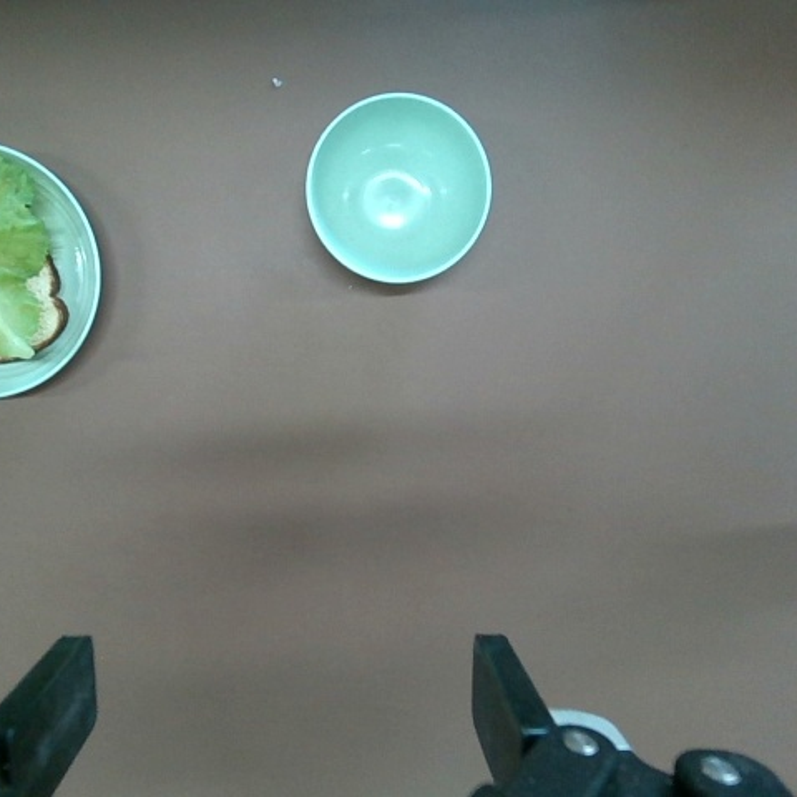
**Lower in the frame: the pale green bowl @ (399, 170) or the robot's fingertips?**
In the frame, the robot's fingertips appear lower than the pale green bowl @ (399, 170).

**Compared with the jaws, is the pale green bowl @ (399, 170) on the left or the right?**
Right, no doubt.

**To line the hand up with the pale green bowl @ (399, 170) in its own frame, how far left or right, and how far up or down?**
The gripper should go 0.067 metres to the right and 0.216 metres up.

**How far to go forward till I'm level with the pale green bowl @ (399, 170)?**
Close to 0.359 metres.

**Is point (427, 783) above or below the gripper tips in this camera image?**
Point (427, 783) appears below the gripper tips in the camera image.

